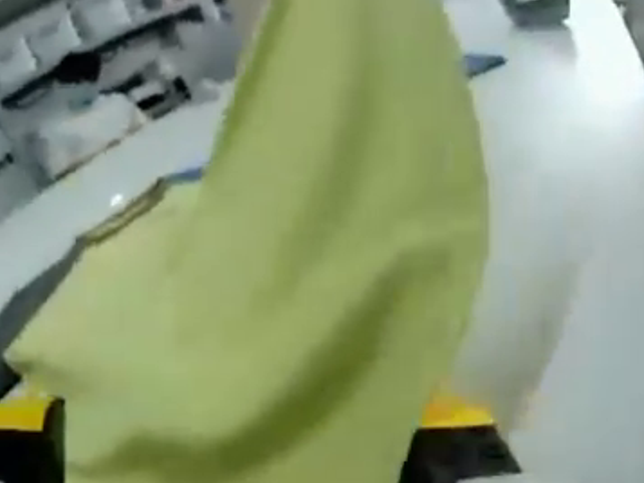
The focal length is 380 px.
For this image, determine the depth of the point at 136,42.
Somewhere near 2.447 meters.

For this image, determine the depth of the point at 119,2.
Somewhere near 1.786 meters.

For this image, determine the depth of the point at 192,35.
Somewhere near 2.696 meters.

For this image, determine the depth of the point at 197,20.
Somewhere near 2.694 meters.

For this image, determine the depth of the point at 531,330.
Somewhere near 0.138 meters.

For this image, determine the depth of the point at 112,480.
Somewhere near 0.121 meters.

